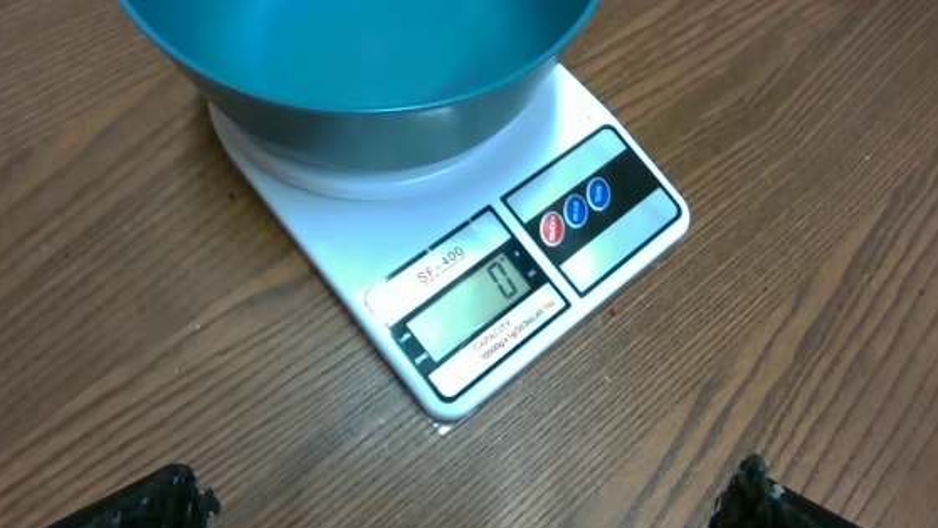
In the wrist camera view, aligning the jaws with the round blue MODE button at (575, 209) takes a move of 5 centimetres right and 0 centimetres up.
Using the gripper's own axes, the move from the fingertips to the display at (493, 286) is 1 centimetre right, 2 centimetres down and 14 centimetres forward.
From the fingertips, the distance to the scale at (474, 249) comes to 15 centimetres.
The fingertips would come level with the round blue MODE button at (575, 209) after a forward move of 17 centimetres.
